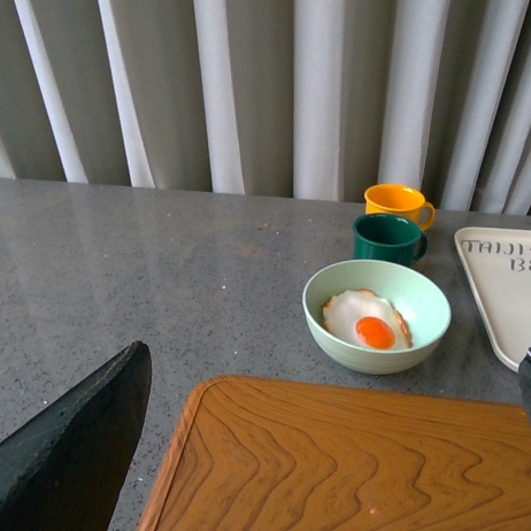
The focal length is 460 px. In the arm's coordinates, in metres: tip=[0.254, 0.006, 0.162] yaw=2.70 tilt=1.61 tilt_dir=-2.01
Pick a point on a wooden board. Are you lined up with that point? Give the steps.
Wooden board: pixel (269, 453)
Spot straight below the gripper: below the image
Gap right in the image ≈ -0.017 m
Gap up in the image ≈ 0.144 m
Image right, in the arm's axes = (cos(yaw), sin(yaw)) = (cos(2.70), sin(2.70)) = (-0.904, 0.427)
Image up, in the arm's axes = (-sin(yaw), cos(yaw)) = (-0.427, -0.904)
Move = gap right · image right + gap up · image up = -0.017 · (-0.904, 0.427) + 0.144 · (-0.427, -0.904) = (-0.046, -0.137) m
Target = tip + move = (0.254, 0.006) + (-0.046, -0.137) = (0.208, -0.131) m
Distance to move = √((-0.046)² + (-0.137)²) = 0.145 m
Lined up (within 0.02 m)? 0.145 ≥ 0.02, so no
